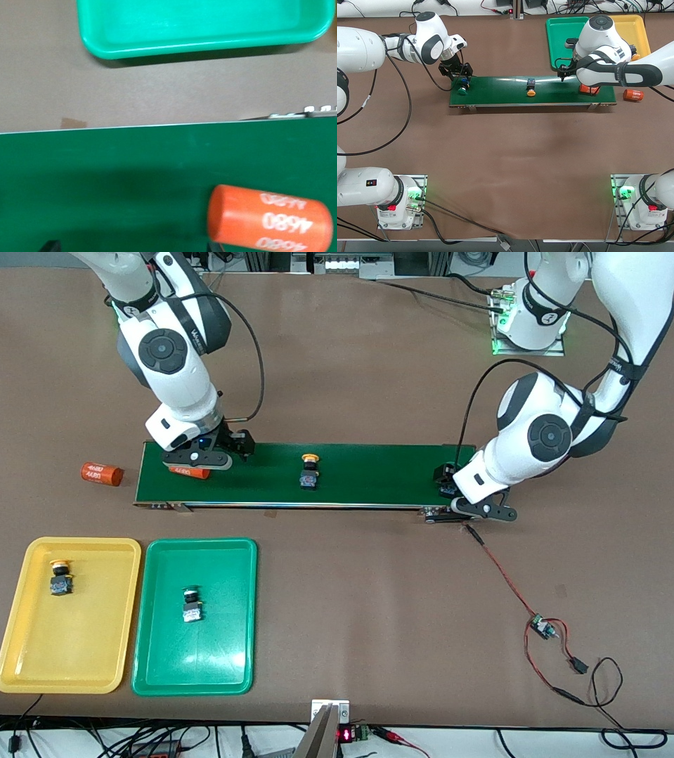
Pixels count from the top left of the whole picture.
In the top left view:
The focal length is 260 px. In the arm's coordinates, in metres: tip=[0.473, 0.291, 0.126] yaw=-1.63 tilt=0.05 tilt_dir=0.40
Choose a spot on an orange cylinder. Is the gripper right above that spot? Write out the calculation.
Orange cylinder: pixel (269, 221)
Going straight down, the gripper lands at: (141, 218)
Offset right in the image: about 0.097 m
Offset up in the image: about 0.008 m
Image right, in the arm's axes = (cos(yaw), sin(yaw)) = (cos(-1.63), sin(-1.63)) = (-0.059, -0.998)
Image up, in the arm's axes = (-sin(yaw), cos(yaw)) = (0.998, -0.059)
Move = offset right * image right + offset up * image up = 0.097 * (-0.059, -0.998) + 0.008 * (0.998, -0.059) = (0.002, -0.097) m
Target = tip + move = (0.473, 0.291) + (0.002, -0.097) = (0.475, 0.194) m
Distance to move = sqrt(0.002^2 + (-0.097)^2) = 0.097 m
Lined up (within 0.02 m)? 0.097 >= 0.02, so no
